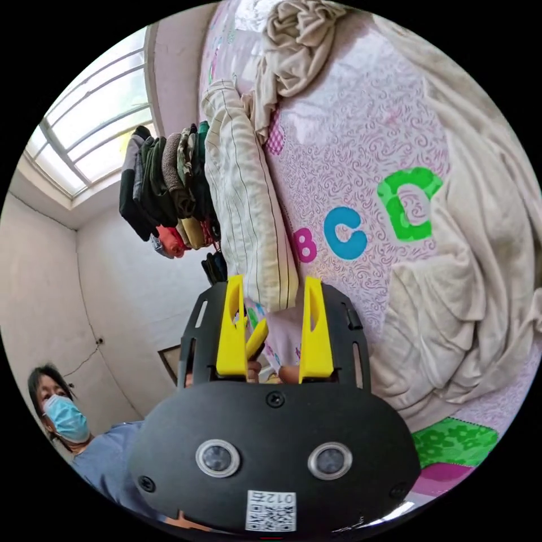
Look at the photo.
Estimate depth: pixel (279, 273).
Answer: The camera sees pixel (279, 273) at a depth of 0.24 m.
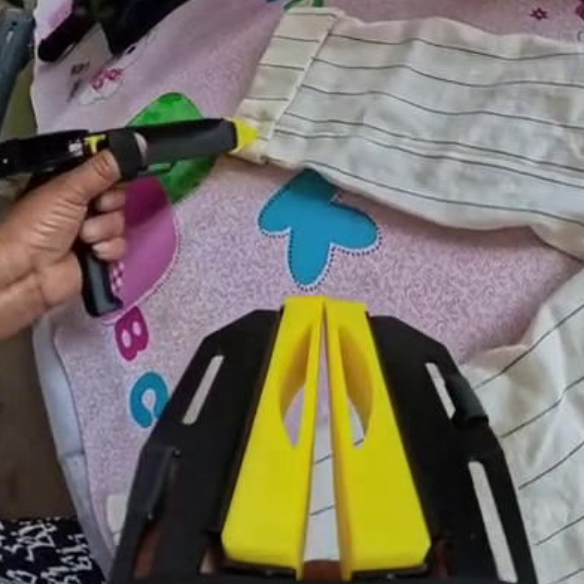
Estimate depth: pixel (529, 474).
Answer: The camera sees pixel (529, 474) at a depth of 0.22 m.
